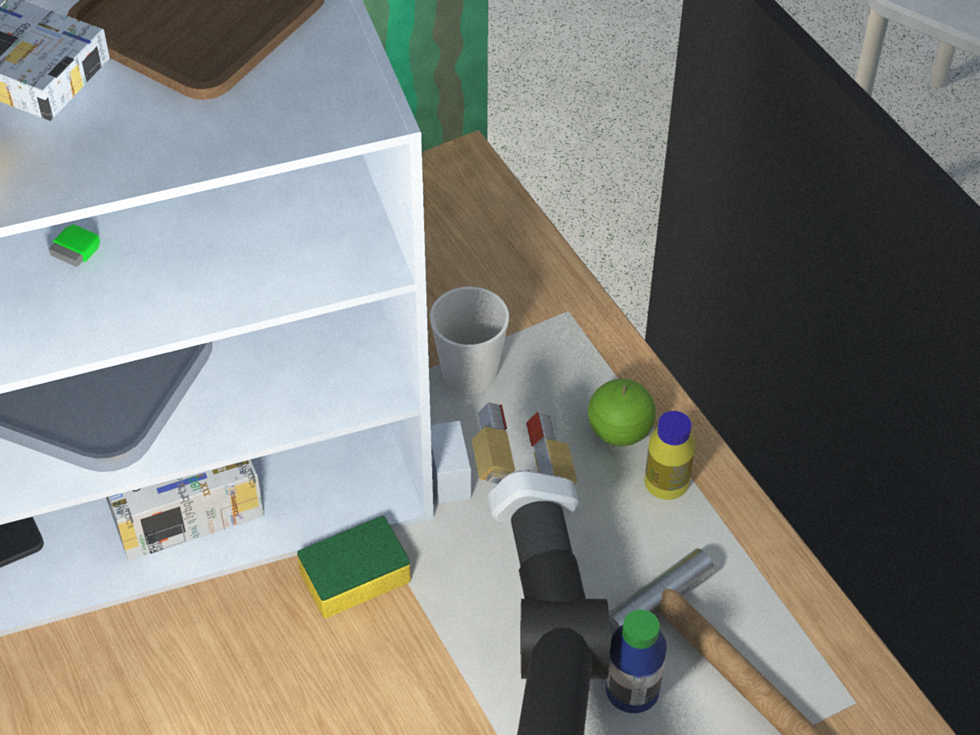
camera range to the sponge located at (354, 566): 1.6 m.
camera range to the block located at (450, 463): 1.7 m.
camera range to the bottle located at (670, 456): 1.7 m.
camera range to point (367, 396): 1.6 m.
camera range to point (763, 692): 1.6 m.
